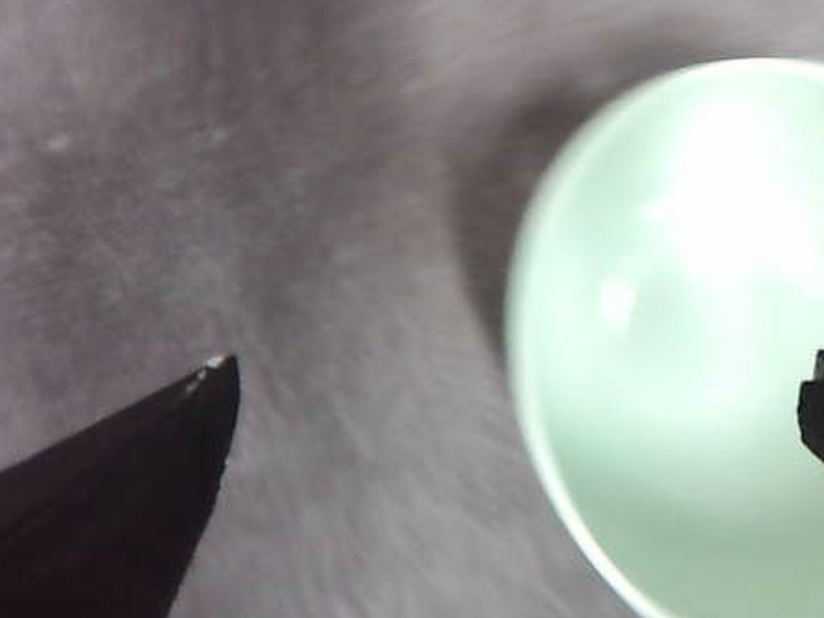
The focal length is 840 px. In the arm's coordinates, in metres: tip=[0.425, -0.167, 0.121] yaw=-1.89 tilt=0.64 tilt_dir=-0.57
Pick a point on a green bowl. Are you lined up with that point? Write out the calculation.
Green bowl: pixel (748, 216)
Spot straight below the gripper: (457, 407)
Gap right in the picture ≈ 0.083 m
Gap up in the picture ≈ 0.054 m
Picture right, in the arm's axes = (cos(yaw), sin(yaw)) = (cos(-1.89), sin(-1.89)) = (-0.314, -0.949)
Picture up, in the arm's axes = (-sin(yaw), cos(yaw)) = (0.949, -0.314)
Move = gap right × picture right + gap up × picture up = 0.083 × (-0.314, -0.949) + 0.054 × (0.949, -0.314) = (0.025, -0.096) m
Target = tip + move = (0.425, -0.167) + (0.025, -0.096) = (0.450, -0.263) m
Length of the move = √(0.025² + (-0.096)²) = 0.099 m
Lined up (within 0.02 m)? 0.099 ≥ 0.02, so no
